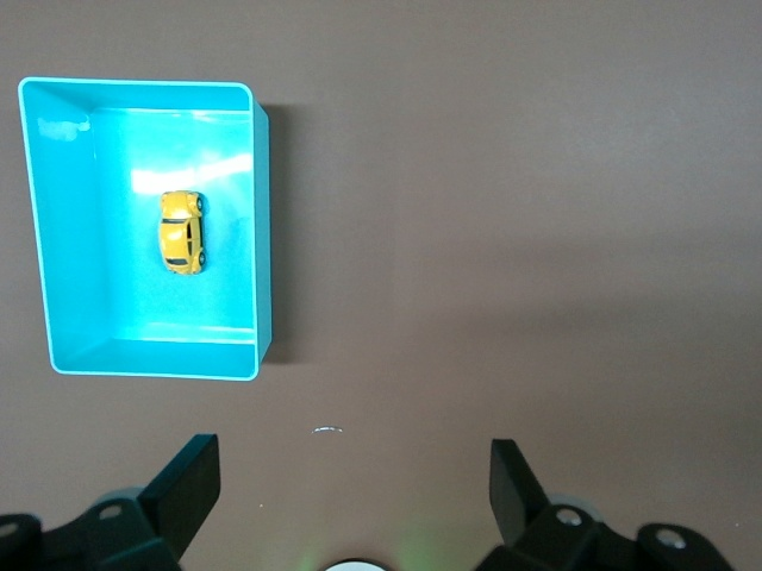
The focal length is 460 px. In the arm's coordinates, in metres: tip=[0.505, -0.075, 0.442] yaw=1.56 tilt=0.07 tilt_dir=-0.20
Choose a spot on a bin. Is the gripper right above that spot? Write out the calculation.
Bin: at (263, 226)
Going straight down, the gripper lands at: (381, 285)
Error right in the image ≈ -0.139 m
Error up in the image ≈ 0.080 m
Image right, in the arm's axes = (cos(yaw), sin(yaw)) = (cos(1.56), sin(1.56)) = (0.011, 1.000)
Image up, in the arm's axes = (-sin(yaw), cos(yaw)) = (-1.000, 0.011)
Move = error right × image right + error up × image up = -0.139 × (0.011, 1.000) + 0.080 × (-1.000, 0.011) = (-0.082, -0.138) m
Target = tip + move = (0.505, -0.075) + (-0.082, -0.138) = (0.423, -0.213) m
Length of the move = √((-0.082)² + (-0.138)²) = 0.161 m
Lined up (within 0.02 m)? 0.161 ≥ 0.02, so no
